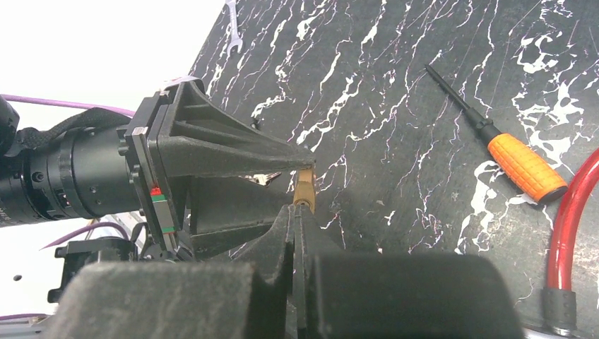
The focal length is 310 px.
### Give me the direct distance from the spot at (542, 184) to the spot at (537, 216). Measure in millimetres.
33 mm

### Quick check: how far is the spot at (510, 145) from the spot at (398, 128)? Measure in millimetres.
111 mm

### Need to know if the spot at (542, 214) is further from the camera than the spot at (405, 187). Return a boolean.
False

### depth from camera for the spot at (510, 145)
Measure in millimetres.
252 mm

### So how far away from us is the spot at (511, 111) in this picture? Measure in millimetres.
281 mm

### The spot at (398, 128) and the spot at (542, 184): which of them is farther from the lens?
The spot at (398, 128)

